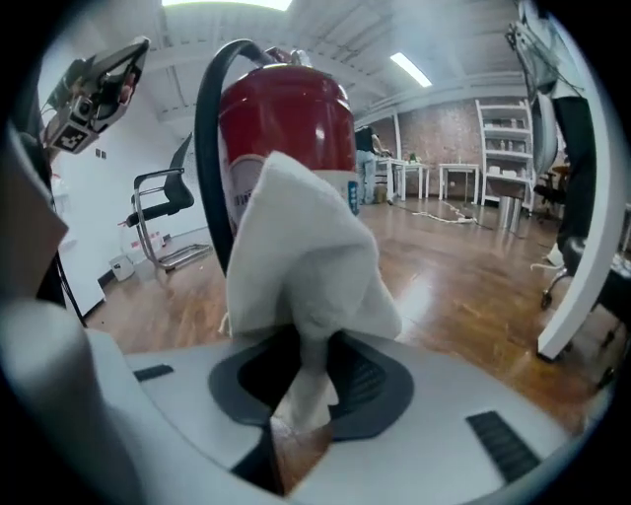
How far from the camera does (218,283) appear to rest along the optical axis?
0.615m

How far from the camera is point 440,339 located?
253 mm

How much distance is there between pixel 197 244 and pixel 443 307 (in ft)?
6.084

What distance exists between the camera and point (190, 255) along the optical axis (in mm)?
976

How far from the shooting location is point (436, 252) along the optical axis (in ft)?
2.031

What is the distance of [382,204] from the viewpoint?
2.367 metres

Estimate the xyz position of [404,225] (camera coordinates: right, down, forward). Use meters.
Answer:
(0.739, -0.206, 1.105)

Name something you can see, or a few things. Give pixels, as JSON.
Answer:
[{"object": "black hose", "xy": [208, 139]}, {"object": "cylinder", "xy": [287, 123]}]

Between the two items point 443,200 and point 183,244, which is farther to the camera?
point 443,200

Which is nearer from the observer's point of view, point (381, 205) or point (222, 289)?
point (222, 289)

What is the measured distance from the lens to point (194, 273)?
0.744 meters

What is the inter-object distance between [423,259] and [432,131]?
4417 mm

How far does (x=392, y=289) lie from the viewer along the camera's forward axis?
0.458 metres

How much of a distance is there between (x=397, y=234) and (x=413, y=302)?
0.670 meters

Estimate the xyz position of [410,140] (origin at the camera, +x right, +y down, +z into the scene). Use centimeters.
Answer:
(267.1, -305.4, 316.1)

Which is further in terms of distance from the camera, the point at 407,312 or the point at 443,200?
the point at 443,200

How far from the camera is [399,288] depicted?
45.5 cm

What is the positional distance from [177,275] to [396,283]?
1.181m
